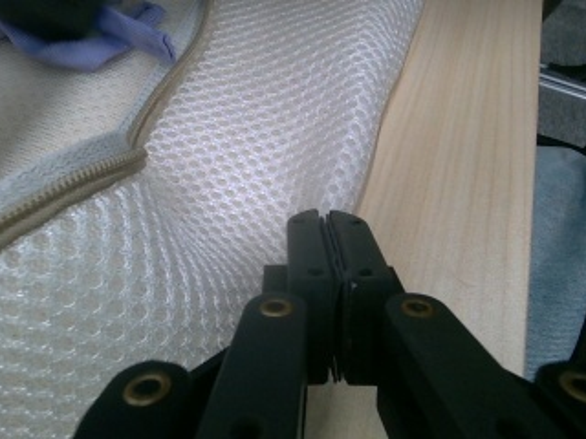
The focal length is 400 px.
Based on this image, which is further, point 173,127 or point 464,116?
point 464,116

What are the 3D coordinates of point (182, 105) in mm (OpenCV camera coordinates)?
(-36, -37, 129)

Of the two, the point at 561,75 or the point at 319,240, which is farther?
the point at 561,75

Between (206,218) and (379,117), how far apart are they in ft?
0.242

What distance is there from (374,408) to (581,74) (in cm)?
155.3

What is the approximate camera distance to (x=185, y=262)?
0.297ft

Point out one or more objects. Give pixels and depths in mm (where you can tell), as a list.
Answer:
- mesh (264, 117)
- table (466, 138): 143 mm

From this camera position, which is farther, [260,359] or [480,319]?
[480,319]

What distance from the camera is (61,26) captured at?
0.134m

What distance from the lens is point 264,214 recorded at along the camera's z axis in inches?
4.06

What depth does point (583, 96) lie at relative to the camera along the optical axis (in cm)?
125.8

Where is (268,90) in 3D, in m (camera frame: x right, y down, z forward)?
(-0.009, -0.045, 0.137)

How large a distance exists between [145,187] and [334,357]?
0.061m

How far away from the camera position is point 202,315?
86 millimetres

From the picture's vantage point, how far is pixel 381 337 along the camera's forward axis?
7.1 centimetres

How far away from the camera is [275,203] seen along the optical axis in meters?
0.105

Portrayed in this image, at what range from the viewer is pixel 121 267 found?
85 millimetres
